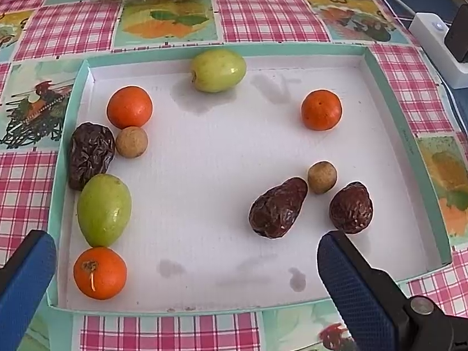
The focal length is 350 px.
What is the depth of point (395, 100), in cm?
27.1
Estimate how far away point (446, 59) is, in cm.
32.3
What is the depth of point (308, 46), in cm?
31.4
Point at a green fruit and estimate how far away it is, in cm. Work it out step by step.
Pixel: (102, 205)
Opposite edges: (77, 209), (131, 209)
Size in pixels = 131 - 77 = 54 px
Physical size: about 3.8 cm
Distance from the camera = focal length * physical size / size in pixels = 350 * 3.8 / 54 = 24.6 cm
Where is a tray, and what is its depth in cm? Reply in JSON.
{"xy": [190, 248], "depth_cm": 23.8}
